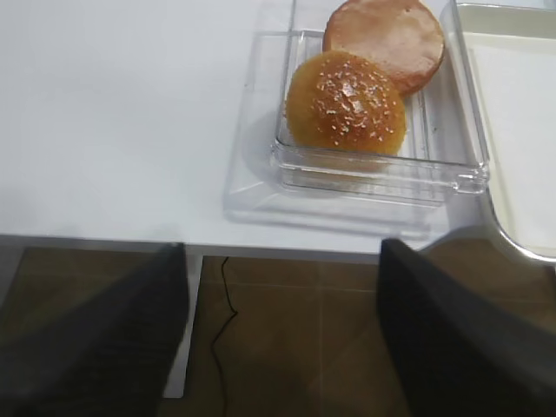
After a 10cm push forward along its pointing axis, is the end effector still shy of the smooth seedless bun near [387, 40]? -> Yes
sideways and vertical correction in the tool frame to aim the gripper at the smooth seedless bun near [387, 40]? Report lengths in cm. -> Right by 8.9cm, then up by 5.6cm
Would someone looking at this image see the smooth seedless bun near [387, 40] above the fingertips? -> Yes
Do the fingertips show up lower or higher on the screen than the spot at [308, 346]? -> Higher
